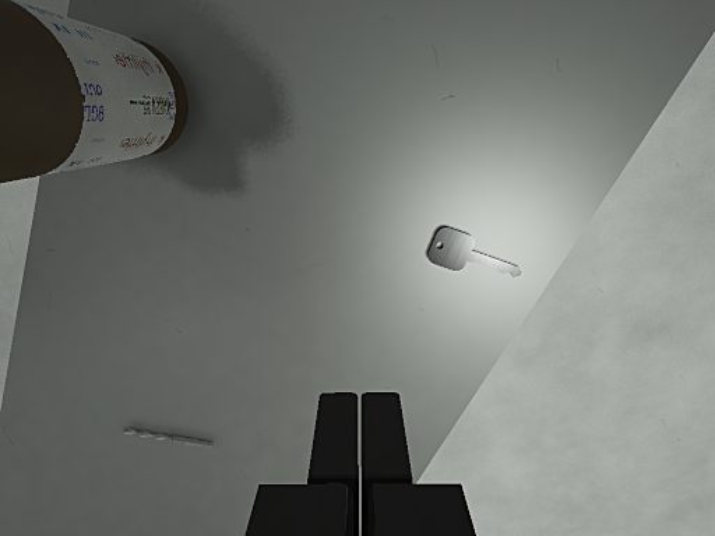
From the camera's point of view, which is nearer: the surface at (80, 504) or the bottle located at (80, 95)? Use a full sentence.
Of the bottle located at (80, 95) and the surface at (80, 504), the one nearer the lens is the bottle located at (80, 95).
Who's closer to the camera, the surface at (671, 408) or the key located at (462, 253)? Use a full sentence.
Depth-wise, of the surface at (671, 408) and the key located at (462, 253), the nearer is the key located at (462, 253).
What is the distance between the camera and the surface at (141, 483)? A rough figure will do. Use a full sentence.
The surface at (141, 483) appears at a camera distance of 12 inches.
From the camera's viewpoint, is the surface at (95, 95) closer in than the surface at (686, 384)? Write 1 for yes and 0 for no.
1
